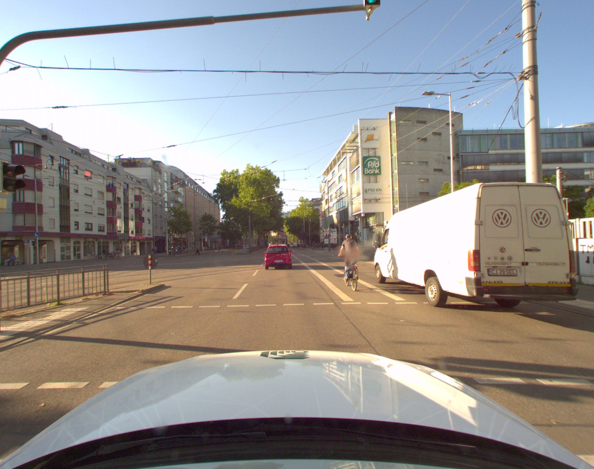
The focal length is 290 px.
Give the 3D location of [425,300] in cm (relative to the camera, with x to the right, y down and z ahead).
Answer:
(315, 161, 745)

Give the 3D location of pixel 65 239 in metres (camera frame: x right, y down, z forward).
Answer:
(-32.60, 0.76, 39.35)

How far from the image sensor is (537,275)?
215 inches

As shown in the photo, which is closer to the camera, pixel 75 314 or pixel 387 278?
pixel 75 314

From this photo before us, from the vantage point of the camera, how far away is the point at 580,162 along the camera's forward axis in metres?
58.1

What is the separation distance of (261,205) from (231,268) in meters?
38.1

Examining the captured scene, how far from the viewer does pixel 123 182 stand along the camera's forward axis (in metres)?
56.0

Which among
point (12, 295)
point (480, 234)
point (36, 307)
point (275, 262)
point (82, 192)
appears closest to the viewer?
point (480, 234)

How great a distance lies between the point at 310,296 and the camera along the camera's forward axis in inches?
313

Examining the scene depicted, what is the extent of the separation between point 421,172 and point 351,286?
50.9 m

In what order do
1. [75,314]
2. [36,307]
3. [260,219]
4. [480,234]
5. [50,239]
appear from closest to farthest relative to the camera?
[480,234] < [75,314] < [36,307] < [50,239] < [260,219]

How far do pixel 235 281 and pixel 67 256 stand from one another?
4125 centimetres

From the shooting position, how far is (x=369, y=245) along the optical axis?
54.2 m

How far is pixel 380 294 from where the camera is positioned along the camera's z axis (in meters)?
8.28

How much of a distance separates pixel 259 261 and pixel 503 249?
67.6 ft

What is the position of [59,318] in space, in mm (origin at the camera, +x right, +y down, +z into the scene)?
(-4900, 1714, 5726)

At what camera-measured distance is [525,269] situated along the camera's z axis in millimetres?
5424

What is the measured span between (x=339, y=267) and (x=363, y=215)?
5231 cm

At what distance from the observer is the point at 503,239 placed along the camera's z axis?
18.0 feet

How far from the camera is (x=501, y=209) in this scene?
216 inches

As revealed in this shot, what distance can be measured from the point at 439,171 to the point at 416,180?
16.3 feet

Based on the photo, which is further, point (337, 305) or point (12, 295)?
point (12, 295)

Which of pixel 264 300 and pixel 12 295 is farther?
pixel 12 295
